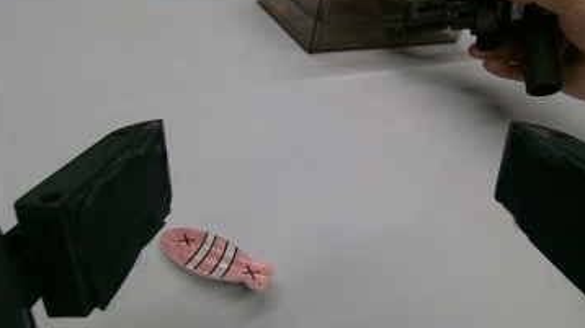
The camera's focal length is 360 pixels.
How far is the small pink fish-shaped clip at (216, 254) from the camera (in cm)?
16.2
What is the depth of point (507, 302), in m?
0.18
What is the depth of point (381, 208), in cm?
21.4
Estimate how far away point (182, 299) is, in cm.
14.9
